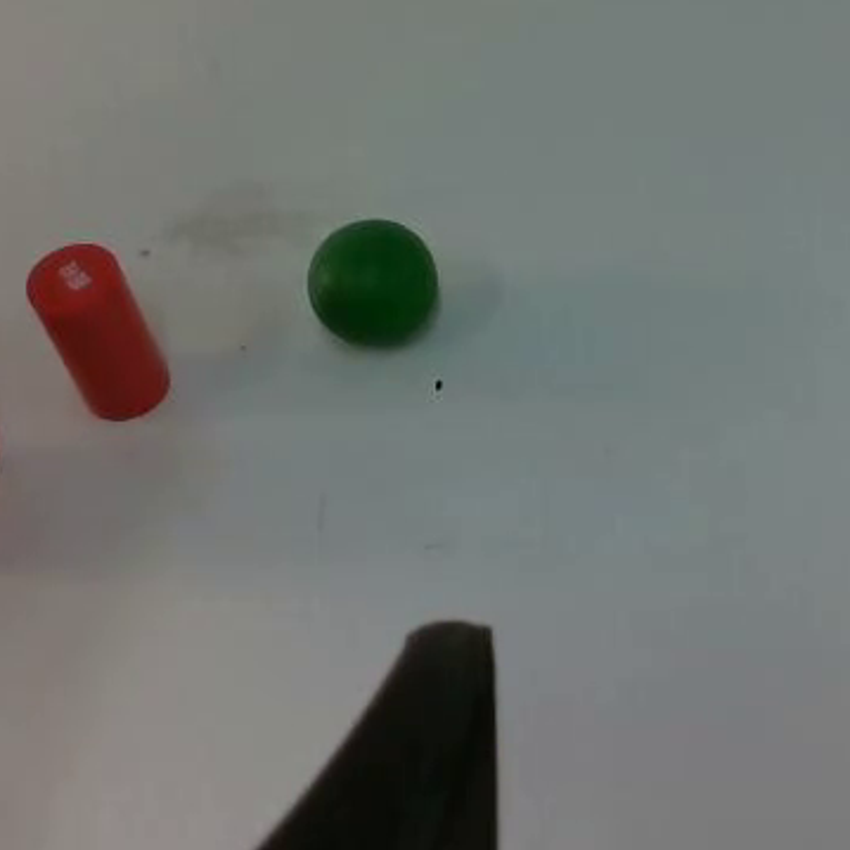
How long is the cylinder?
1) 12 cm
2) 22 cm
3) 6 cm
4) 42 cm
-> 3
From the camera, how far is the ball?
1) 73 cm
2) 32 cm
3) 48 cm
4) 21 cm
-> 3
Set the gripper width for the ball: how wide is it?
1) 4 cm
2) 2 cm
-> 1
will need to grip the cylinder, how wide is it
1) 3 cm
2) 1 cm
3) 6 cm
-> 1
